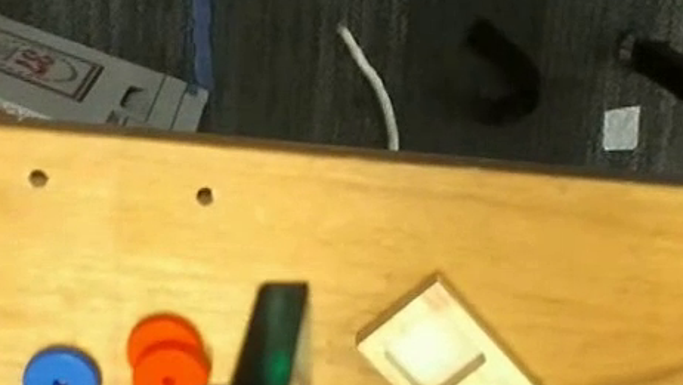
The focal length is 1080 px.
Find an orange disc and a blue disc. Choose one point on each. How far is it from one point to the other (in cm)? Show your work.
Orange disc: pixel (176, 367), depth ≈ 53.2 cm
Blue disc: pixel (64, 375), depth ≈ 54.2 cm
Gap in the image plane ≈ 5.9 cm
Depth gap = 54.2 − 53.2 = 1.0 cm
Total distance = √(gap in the image plane² + depth gap²) = √(5.9² + 1.0²) = 6.0 cm
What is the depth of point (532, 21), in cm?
139.7
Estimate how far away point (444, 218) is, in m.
0.538
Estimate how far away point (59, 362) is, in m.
0.542
